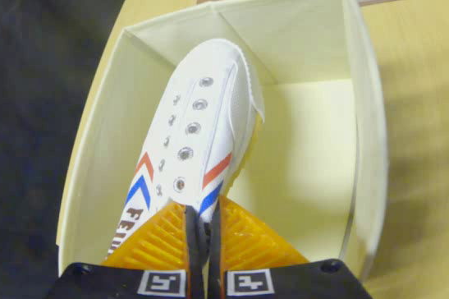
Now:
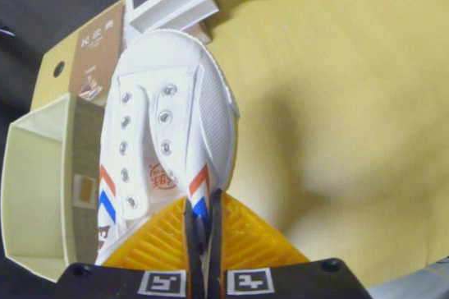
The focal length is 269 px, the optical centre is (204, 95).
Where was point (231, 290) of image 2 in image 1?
on the gripper
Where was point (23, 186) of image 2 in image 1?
[116, 145]
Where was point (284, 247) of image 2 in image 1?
on the gripper
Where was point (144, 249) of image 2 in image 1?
on the gripper
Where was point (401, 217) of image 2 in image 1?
out of view
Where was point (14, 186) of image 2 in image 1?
[99, 146]
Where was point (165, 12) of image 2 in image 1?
out of view
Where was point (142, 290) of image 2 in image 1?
on the gripper
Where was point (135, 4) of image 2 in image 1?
out of view
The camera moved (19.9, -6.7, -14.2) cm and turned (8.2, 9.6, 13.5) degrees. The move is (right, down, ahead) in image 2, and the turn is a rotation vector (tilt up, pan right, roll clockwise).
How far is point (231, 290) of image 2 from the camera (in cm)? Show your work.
Same point in image 1: it moves with the camera, so can't triangulate
Depth by eye ≈ 5.7 cm
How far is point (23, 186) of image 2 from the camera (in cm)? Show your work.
Same point in image 1: (116, 145)
Lens distortion: too large to triangulate
Depth by eye ≈ 34.1 cm
